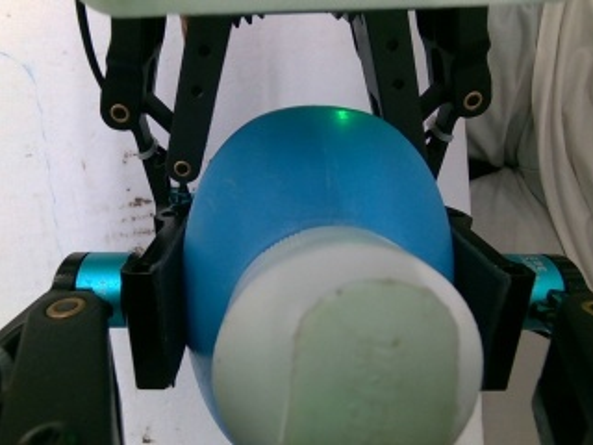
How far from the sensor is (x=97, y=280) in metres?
0.079

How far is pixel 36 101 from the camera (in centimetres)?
27.2

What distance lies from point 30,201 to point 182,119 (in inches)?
9.26

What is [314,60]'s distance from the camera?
0.285 metres

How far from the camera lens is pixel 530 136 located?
435 millimetres

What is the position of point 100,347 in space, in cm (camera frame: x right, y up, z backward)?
(-3.1, -2.0, -6.1)

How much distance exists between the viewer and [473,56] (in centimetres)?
10.5

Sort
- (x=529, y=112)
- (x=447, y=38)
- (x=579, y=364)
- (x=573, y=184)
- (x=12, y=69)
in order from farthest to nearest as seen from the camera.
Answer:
1. (x=529, y=112)
2. (x=573, y=184)
3. (x=12, y=69)
4. (x=447, y=38)
5. (x=579, y=364)

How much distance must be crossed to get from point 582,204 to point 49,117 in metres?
0.468

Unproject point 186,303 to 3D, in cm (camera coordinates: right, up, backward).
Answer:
(-2.5, -1.8, -8.9)

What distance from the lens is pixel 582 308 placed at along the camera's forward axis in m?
0.073

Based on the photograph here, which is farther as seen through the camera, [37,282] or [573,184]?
[573,184]

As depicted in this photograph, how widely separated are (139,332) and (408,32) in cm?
9.2

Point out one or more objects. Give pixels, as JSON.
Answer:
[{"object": "bottle", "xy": [315, 203]}]

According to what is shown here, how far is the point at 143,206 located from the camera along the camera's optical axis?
0.284 meters

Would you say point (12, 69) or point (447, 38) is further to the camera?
point (12, 69)

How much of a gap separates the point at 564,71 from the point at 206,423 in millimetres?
450

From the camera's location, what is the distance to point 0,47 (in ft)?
0.877
